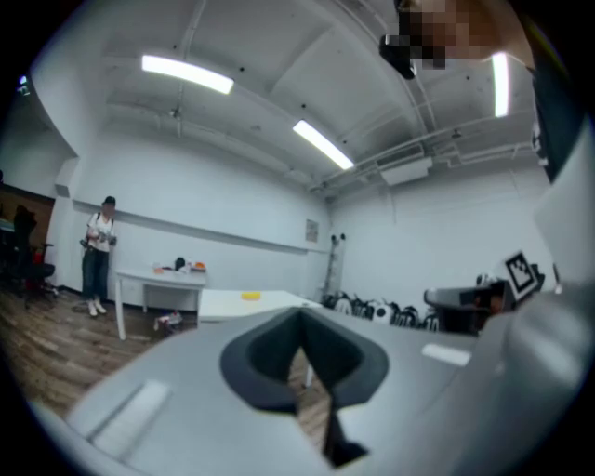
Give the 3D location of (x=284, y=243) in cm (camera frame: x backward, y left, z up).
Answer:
(-306.7, 31.5, -10.9)

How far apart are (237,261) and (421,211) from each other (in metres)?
3.72

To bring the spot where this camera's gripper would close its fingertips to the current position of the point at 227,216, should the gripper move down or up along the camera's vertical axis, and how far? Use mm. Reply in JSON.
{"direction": "up", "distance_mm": 449}

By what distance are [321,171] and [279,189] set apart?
44.41 inches

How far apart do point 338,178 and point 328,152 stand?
1.36 meters

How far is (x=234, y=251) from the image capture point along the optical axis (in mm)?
2432

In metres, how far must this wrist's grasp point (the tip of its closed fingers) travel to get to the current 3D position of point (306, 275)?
3.46

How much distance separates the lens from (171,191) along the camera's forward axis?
1.74 meters

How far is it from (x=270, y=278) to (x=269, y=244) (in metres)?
0.72

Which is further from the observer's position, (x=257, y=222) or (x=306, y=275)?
(x=306, y=275)

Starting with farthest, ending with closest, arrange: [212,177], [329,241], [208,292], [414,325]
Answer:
[329,241]
[212,177]
[414,325]
[208,292]

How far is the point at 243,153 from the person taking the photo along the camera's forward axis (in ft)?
8.11

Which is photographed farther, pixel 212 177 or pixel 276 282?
pixel 276 282

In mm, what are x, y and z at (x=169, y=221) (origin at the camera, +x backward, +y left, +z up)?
(-1730, 2028, 259)

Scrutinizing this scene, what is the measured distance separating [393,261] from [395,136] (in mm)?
2507

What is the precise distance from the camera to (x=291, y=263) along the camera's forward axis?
3.21 m

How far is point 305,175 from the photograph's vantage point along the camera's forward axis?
117.37 inches

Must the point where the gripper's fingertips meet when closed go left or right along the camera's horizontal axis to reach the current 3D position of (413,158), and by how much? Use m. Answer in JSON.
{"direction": "right", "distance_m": 2.029}

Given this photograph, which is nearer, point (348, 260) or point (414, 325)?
point (414, 325)

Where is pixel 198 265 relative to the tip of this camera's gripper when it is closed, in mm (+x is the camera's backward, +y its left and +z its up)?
(-1849, 1631, -387)

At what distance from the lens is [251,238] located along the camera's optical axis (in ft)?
8.53

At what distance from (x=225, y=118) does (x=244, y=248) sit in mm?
2404

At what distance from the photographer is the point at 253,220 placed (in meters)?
2.64

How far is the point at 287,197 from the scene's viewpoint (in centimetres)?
321.2

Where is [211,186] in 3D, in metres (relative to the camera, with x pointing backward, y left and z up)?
(-2.167, 1.553, 0.920)

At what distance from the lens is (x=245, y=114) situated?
1.80 metres

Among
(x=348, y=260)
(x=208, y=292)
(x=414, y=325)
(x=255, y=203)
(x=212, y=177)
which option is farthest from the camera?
(x=348, y=260)
